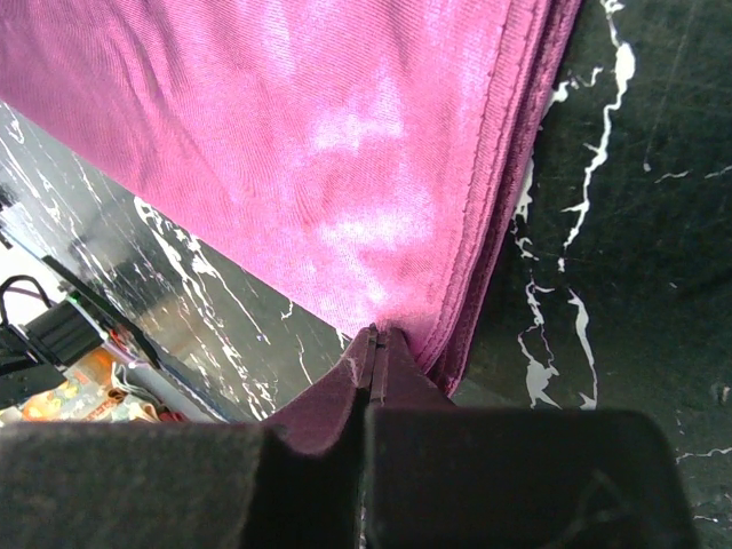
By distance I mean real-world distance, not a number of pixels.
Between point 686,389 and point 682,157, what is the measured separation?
0.156 ft

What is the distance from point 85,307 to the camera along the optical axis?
0.55m

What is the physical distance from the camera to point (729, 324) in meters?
0.07

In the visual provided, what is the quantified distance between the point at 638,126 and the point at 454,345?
0.07 meters

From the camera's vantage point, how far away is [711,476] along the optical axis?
97 mm

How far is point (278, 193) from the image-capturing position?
0.461 feet

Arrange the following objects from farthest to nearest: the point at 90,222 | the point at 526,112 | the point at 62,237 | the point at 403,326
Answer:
the point at 62,237
the point at 90,222
the point at 403,326
the point at 526,112

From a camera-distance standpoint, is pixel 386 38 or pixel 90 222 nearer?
pixel 386 38

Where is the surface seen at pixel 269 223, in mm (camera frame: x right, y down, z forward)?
(-29, -15, 153)

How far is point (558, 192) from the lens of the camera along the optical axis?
8.1cm

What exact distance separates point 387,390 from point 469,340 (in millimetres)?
36

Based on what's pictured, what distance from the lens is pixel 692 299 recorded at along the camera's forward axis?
7.6cm

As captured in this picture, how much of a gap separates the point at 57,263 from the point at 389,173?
599 mm

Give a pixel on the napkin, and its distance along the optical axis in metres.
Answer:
(297,150), 0.122 metres

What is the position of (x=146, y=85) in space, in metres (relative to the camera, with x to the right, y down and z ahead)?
(-0.066, -0.057, 0.154)

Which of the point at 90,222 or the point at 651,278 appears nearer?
the point at 651,278

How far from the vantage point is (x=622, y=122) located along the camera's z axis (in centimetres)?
6.7

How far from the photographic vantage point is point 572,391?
0.11 meters
